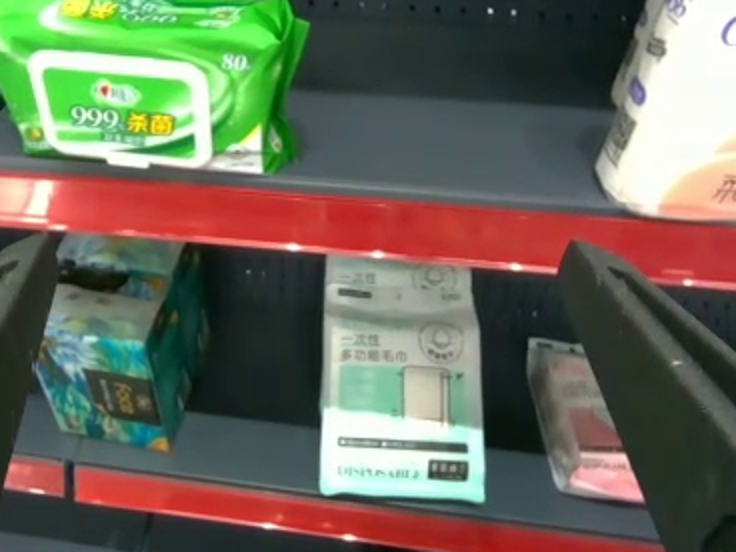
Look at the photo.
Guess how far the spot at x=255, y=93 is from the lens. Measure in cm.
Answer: The depth is 39 cm.
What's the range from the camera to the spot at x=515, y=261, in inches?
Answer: Looks like 18 in.
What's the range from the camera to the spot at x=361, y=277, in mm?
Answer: Estimated at 768 mm.
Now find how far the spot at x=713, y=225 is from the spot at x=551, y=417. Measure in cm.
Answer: Roughly 38 cm.
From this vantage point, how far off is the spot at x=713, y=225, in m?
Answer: Depth: 0.45 m.
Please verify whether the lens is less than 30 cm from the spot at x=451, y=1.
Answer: no
